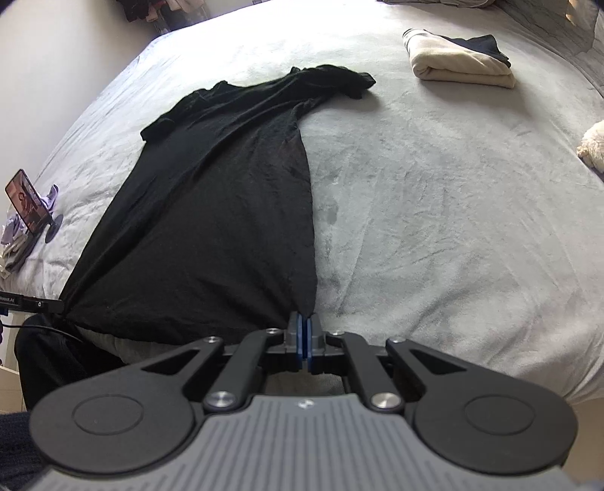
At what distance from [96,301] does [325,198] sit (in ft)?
1.08

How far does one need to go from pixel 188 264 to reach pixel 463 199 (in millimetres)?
309

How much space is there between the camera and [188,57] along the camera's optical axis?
802mm

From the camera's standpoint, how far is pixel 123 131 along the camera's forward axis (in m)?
0.60

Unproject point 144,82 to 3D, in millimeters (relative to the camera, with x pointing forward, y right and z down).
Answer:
(827, -629, -662)

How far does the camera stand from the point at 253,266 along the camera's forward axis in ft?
0.92

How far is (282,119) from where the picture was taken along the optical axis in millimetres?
404

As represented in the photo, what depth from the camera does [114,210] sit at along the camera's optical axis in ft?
1.32

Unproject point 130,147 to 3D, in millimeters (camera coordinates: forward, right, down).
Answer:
(530, -401, -239)

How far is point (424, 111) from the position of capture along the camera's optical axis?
1.142 ft

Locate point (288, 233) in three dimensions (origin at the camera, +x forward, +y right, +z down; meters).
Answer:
(0.297, -0.016, -0.018)

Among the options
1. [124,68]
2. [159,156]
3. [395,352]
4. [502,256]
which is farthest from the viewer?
[124,68]

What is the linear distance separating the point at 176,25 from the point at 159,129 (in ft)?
8.15

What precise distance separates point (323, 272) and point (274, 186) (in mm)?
131

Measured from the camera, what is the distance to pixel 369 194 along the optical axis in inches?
11.83

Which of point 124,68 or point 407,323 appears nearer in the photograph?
point 407,323

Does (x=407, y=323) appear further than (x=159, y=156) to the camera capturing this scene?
No

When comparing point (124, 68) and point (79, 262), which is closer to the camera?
point (79, 262)

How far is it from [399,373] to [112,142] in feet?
2.73

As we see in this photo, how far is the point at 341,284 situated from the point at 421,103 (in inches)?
12.26

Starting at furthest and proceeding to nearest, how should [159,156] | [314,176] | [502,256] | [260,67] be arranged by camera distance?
[260,67] → [159,156] → [314,176] → [502,256]

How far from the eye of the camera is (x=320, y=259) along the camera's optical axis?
0.28 meters

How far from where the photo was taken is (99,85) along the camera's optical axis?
59.06 inches
